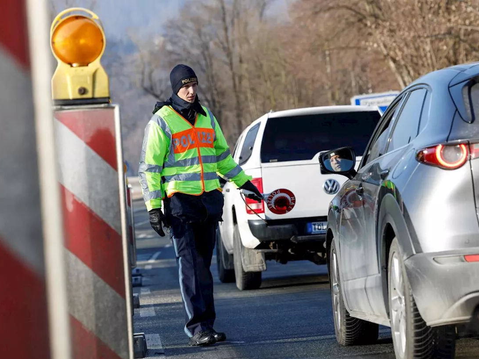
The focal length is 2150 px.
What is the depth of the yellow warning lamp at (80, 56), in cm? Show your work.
Edge pixels: (76, 7), (81, 104)
Actual size ≈ 33.0 cm
Size in the image = √((81 − 76)² + (104 − 7)²) = 97 px
Depth = focal length × actual size ÷ size in the image = 2150 × 33.0 ÷ 97 = 731.4 cm
